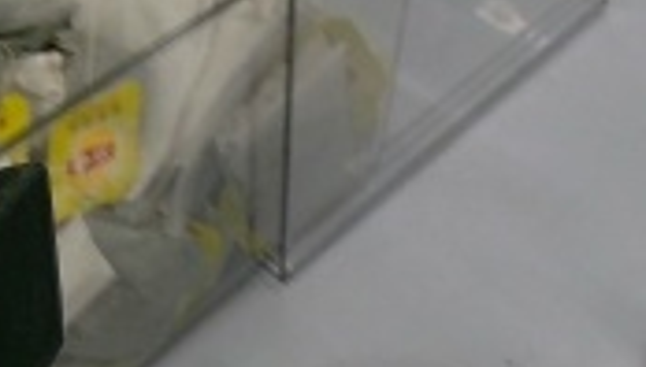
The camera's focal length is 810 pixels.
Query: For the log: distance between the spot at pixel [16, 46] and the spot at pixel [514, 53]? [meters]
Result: ~0.162m.
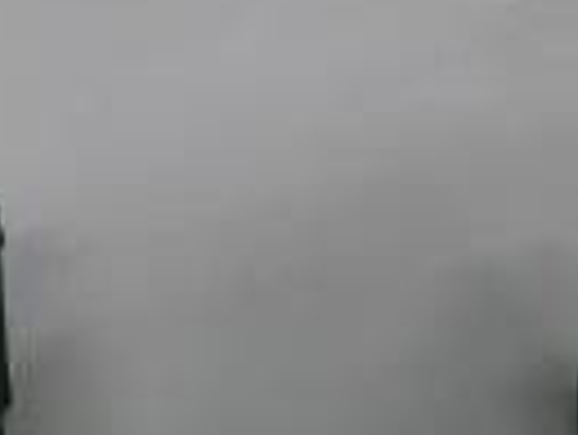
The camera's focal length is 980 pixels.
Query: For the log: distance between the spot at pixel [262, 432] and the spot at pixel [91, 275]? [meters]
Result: ~0.028m.
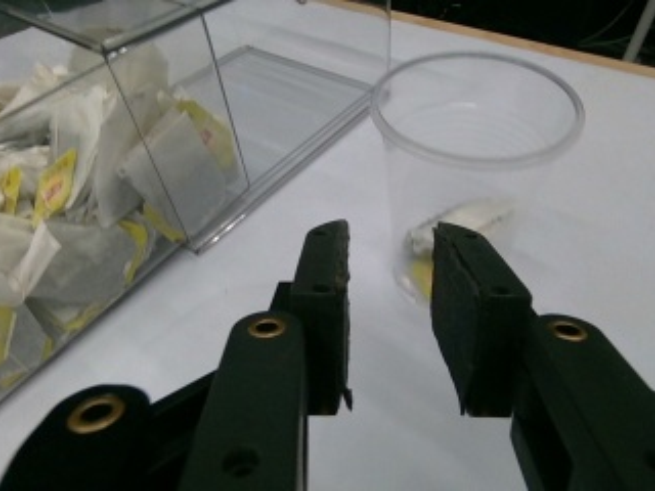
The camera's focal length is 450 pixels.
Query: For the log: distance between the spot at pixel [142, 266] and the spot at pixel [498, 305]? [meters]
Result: ~0.189m.
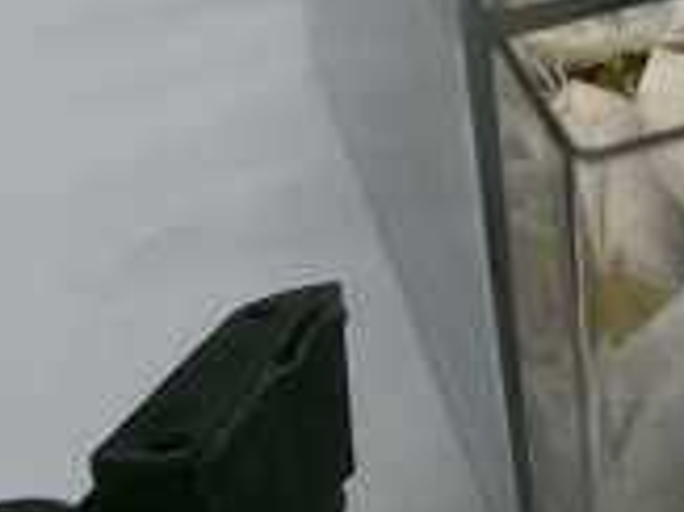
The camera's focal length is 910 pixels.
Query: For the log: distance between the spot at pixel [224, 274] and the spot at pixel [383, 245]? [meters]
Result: ~0.037m.
